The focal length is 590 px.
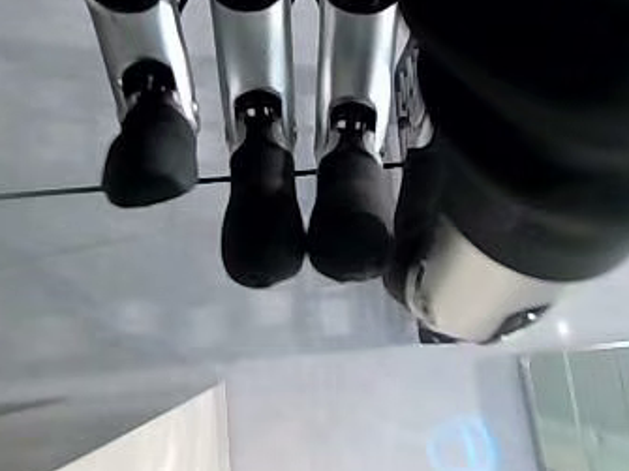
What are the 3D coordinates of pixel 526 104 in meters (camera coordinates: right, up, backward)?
(0.023, 0.014, -0.063)

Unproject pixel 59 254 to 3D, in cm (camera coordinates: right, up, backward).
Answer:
(-24.3, -1.8, -56.2)

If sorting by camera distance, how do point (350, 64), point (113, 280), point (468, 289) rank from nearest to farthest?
point (468, 289)
point (350, 64)
point (113, 280)

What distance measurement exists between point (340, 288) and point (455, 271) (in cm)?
49.0

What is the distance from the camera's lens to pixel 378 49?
125mm

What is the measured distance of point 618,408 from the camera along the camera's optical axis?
584mm

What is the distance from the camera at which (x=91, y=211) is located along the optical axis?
572mm

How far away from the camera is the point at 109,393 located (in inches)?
21.57

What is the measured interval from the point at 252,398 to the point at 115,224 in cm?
21.4

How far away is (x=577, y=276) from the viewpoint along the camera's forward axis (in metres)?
0.091

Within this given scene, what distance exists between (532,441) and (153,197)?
0.560 m

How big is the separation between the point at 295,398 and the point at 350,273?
464 mm

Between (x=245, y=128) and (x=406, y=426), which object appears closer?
(x=245, y=128)

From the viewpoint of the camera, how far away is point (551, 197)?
71 millimetres

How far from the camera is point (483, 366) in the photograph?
59.6 centimetres

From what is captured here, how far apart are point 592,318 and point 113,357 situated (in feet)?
1.539

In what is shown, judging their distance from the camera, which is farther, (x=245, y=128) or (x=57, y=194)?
(x=57, y=194)

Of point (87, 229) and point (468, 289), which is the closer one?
point (468, 289)

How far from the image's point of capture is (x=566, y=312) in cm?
59.0

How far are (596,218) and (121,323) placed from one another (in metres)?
0.541

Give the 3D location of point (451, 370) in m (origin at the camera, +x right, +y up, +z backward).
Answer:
(0.137, -0.135, -0.592)

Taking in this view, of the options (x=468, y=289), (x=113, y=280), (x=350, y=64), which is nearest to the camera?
(x=468, y=289)

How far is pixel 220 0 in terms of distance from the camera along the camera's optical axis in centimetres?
13.0
